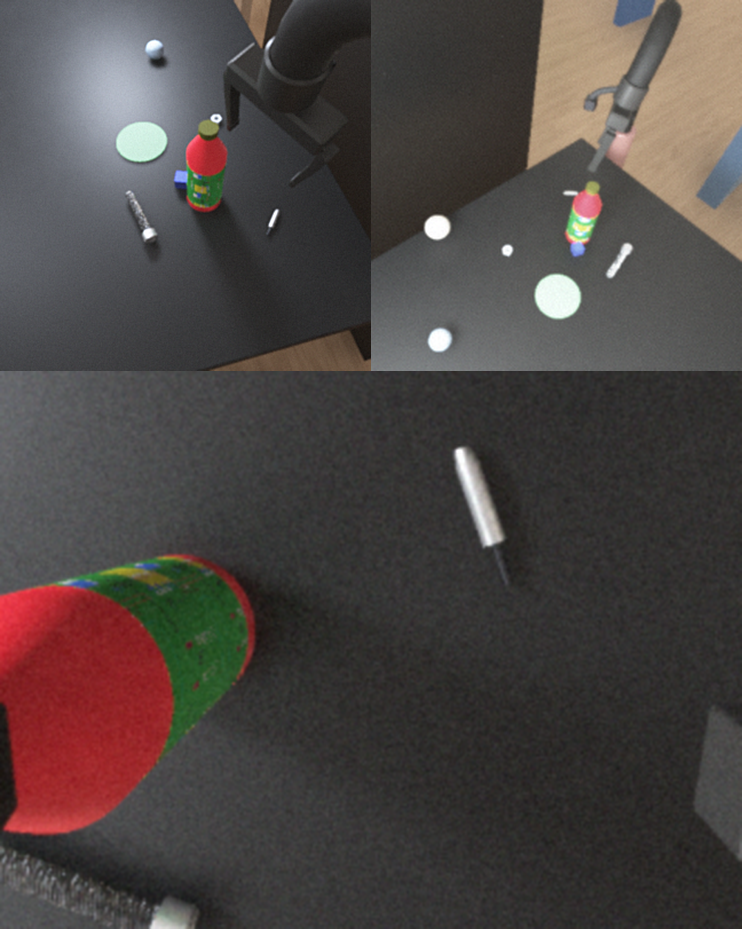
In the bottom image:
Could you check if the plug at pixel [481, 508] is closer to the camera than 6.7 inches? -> nope
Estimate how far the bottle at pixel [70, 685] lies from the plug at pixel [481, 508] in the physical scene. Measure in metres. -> approximately 0.184 metres
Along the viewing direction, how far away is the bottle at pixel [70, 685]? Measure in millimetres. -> approximately 180 millimetres
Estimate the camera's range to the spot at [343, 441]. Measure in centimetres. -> approximately 31.6 centimetres
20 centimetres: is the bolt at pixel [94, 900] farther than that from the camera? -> yep
